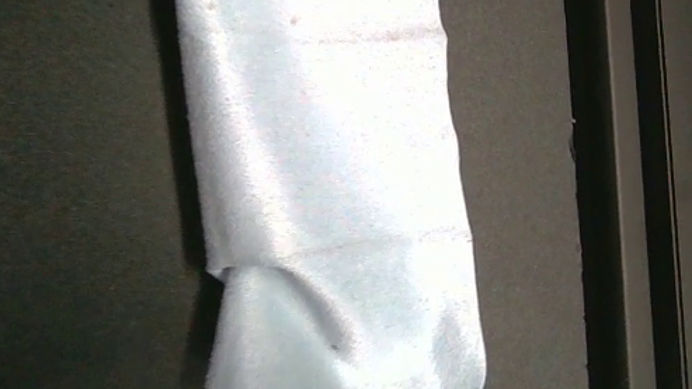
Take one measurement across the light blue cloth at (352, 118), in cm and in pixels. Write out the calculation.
Actual size ~ 6.3 cm
Opposite edges: (190, 132), (449, 111)
Apparent size = sqrt((449 - 190)**2 + (132 - 111)**2) = 260 px
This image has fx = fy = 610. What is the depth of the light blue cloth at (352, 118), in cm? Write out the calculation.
Depth = focal length * actual size / apparent size = 610 * 6.3 / 260 = 14.8 cm
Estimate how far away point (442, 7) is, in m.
0.157
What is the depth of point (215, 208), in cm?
13.1
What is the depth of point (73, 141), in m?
0.133
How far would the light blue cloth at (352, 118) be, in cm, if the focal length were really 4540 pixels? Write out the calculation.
Depth = focal length * actual size / apparent size = 4540 * 6.3 / 260 = 110.0 cm
